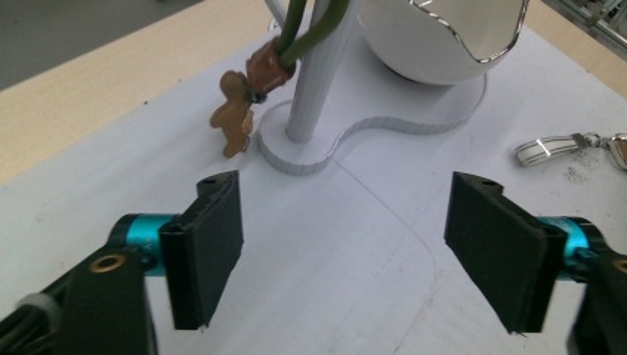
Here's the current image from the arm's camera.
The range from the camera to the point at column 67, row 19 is 1008 millimetres.
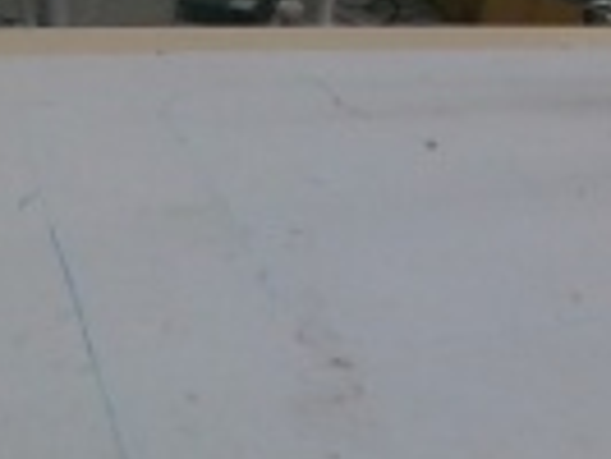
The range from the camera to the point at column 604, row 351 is 272 millimetres.
